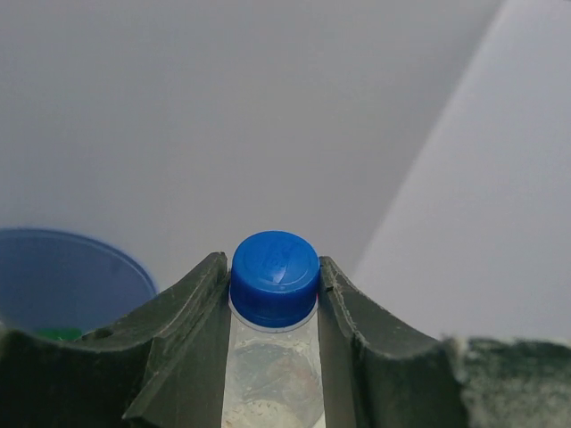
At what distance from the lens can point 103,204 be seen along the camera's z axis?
21.93 inches

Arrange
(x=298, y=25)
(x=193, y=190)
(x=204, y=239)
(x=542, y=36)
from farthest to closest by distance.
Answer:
1. (x=542, y=36)
2. (x=204, y=239)
3. (x=193, y=190)
4. (x=298, y=25)

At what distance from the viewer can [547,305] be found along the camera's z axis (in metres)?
0.701

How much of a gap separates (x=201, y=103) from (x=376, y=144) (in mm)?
399

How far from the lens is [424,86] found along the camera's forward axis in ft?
2.619

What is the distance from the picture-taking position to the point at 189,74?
531 mm

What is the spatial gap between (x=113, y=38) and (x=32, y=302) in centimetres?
36.2

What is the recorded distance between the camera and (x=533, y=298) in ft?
2.360

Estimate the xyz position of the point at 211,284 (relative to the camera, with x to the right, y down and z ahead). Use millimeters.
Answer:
(-21, 20, 109)

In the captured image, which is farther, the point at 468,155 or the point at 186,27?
the point at 468,155

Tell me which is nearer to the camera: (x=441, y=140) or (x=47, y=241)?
(x=47, y=241)

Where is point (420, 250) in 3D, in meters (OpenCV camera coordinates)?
(0.315, 0.085, 0.898)

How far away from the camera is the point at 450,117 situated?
2.861ft

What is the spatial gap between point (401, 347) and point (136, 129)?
532 mm

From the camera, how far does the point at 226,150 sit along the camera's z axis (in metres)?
0.623

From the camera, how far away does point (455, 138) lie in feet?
2.843

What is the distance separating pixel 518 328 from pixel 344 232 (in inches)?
15.52
